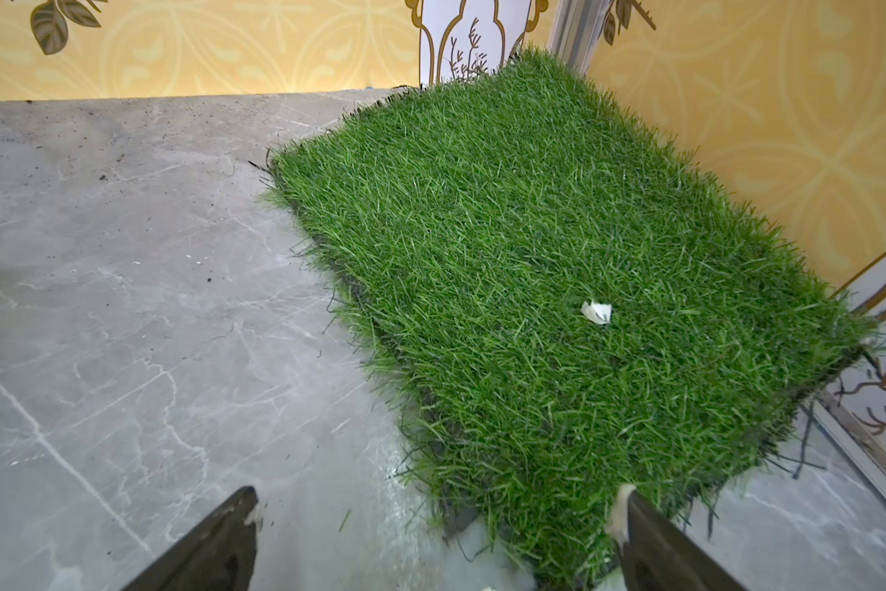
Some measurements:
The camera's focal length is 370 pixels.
I need to move sideways to line up with the small white scrap at x=594, y=310, and the move is 9 centimetres to the right.
The approach-axis offset between the TCP and the small white scrap at x=594, y=310 is 11 centimetres.
